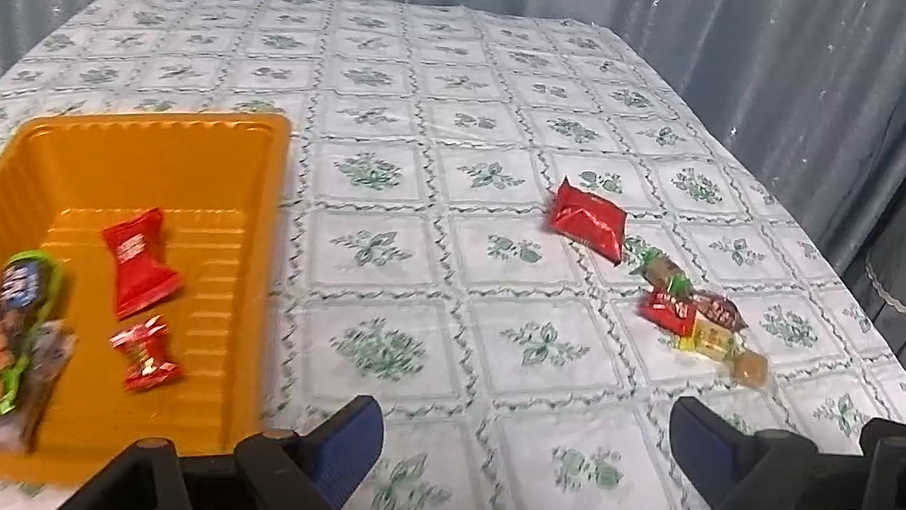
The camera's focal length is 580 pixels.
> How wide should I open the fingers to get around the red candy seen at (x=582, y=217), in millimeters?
38mm.
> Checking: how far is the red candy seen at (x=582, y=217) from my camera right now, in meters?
0.426m.
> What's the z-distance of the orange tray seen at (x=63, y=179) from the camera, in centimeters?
31.5cm.
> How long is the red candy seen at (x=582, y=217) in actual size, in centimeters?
5.9cm.
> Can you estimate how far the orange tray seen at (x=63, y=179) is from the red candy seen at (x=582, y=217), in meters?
0.395m.
